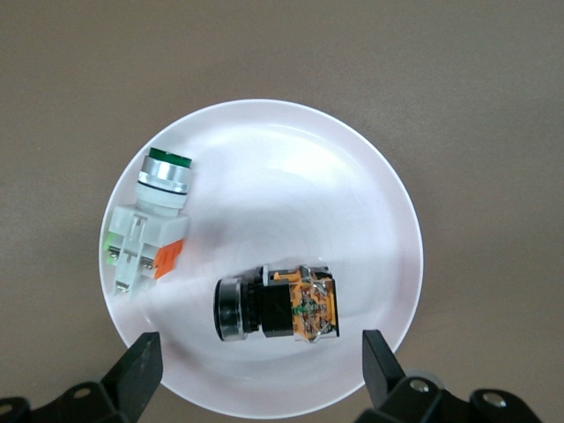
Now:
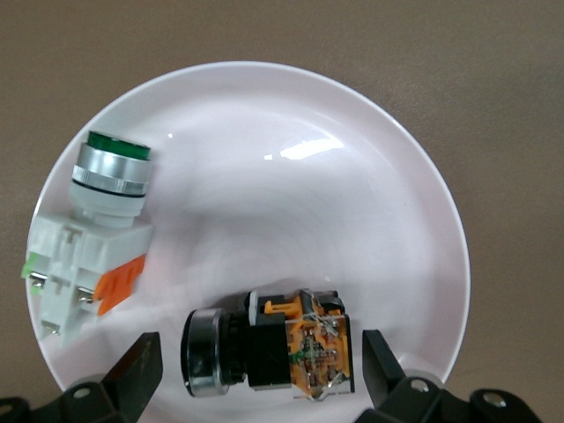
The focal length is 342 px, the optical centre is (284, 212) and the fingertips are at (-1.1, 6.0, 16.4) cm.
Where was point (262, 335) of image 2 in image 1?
[272, 292]
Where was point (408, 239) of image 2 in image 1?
[380, 228]
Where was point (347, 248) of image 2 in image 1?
[335, 234]
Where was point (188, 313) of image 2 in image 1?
[216, 281]
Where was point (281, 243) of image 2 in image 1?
[285, 230]
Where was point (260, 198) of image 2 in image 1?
[270, 197]
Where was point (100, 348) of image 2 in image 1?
[148, 311]
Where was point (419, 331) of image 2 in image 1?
[387, 299]
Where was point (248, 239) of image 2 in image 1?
[261, 227]
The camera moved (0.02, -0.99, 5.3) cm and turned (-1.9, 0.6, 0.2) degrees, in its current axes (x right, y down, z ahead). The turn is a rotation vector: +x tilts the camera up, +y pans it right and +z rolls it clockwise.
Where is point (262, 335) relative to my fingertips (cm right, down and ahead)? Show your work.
In image 1: (272, 292)
Lens distortion: small
Without the rotation = (272, 292) rotated by (1.9, -0.6, -0.2) degrees = (269, 280)
Shift in y = 280 - 335 = -55 px
Pixels from centre = 280 - 212 = 68 px
Depth = (focal length * move down - pixels from centre * move ahead) / shift = (342 * (-0.99) - 68 * 5.3) / (-55) = (-338.58 - 360.4) / (-55) = -698.98 / (-55) = 12.7 cm
Right of the camera = (x - centre x) * depth / focal length = (262 - 284) * 12.7 / 342 = -0.8 cm
Down from the camera = (y - centre y) * depth / focal length = (335 - 212) * 12.7 / 342 = 4.6 cm
Offset = (right, down, depth) - fingertips = (-0.8, 4.6, 12.7) - (-1.1, 6.0, 16.4) = (0.3, -1.4, -3.7) cm
Between the fingers? no
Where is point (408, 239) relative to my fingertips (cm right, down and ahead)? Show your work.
In image 1: (380, 228)
Lens distortion: small
Without the rotation = (380, 228) rotated by (1.9, -0.6, -0.2) degrees = (376, 216)
Shift in x = 376 - 408 = -32 px
Pixels from centre = 376 - 284 = 92 px
Depth = (focal length * move right - pixels from centre * move ahead) / shift = (342 * 0.02 - 92 * 5.3) / (-32) = (6.84 - 487.6) / (-32) = -480.76 / (-32) = 15.0 cm
Right of the camera = (x - centre x) * depth / focal length = (408 - 284) * 15.0 / 342 = 5.4 cm
Down from the camera = (y - centre y) * depth / focal length = (239 - 212) * 15.0 / 342 = 1.2 cm
Offset = (right, down, depth) - fingertips = (5.4, 1.2, 15.0) - (-1.1, 6.0, 16.4) = (6.5, -4.8, -1.4) cm
Between the fingers? no
